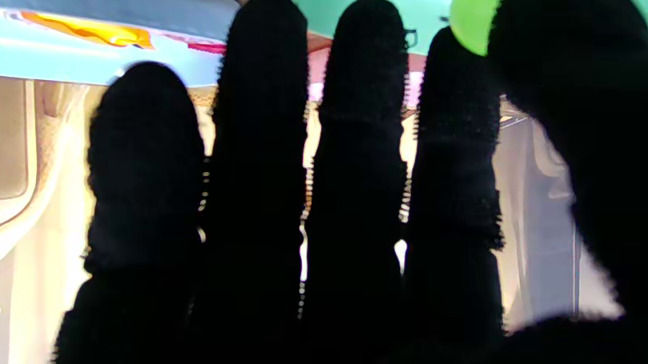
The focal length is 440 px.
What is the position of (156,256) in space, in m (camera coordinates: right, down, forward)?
(-0.032, 0.014, 0.084)

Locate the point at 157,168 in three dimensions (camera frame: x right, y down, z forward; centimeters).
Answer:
(-2.9, -0.3, 7.7)

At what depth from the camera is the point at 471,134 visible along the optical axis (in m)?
0.103

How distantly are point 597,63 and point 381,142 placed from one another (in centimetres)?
5.0

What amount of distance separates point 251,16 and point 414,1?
0.251ft

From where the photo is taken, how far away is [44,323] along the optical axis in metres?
0.380

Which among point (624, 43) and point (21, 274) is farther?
point (21, 274)

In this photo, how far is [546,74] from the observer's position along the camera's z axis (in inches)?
2.43

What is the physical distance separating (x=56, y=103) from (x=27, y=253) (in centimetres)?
14.3

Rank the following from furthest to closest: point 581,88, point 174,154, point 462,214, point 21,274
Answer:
point 21,274, point 462,214, point 174,154, point 581,88

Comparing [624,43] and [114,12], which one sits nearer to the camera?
[624,43]

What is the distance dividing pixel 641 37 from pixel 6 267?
0.449 metres

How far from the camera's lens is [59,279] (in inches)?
15.50

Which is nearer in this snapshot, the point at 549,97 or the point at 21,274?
the point at 549,97

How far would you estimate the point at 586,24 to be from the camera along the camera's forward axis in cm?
6.1

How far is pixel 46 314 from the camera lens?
0.382 meters

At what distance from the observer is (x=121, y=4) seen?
0.415 ft

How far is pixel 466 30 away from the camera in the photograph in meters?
0.095

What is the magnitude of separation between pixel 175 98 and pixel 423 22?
0.106 meters

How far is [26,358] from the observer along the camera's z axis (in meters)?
0.368

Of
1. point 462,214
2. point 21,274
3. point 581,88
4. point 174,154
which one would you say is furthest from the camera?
point 21,274

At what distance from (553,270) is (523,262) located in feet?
0.199

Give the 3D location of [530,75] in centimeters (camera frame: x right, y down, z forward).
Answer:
(3.0, -1.6, 6.4)
